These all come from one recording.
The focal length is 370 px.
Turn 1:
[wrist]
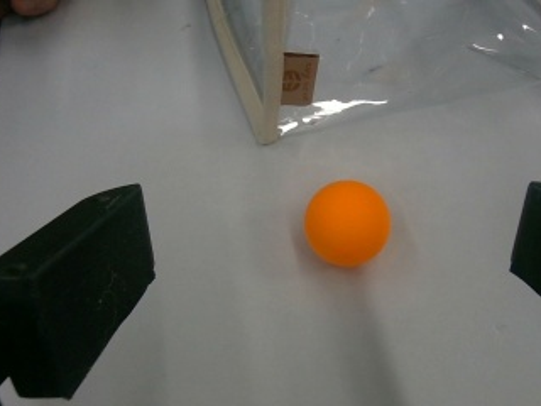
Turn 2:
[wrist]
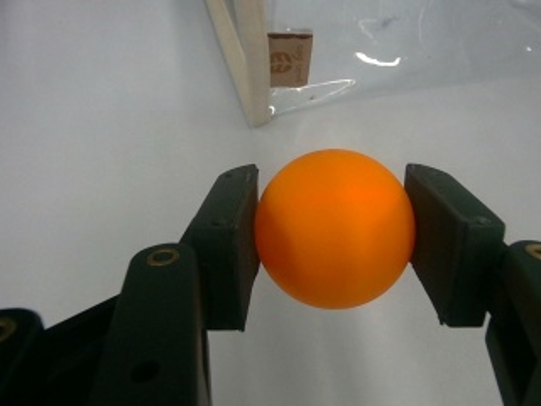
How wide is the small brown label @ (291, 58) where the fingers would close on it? 1.6 cm
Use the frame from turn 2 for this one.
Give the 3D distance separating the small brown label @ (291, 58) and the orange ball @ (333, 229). 9.1 cm
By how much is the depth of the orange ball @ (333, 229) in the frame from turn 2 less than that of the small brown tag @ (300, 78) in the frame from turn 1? 9.8 cm
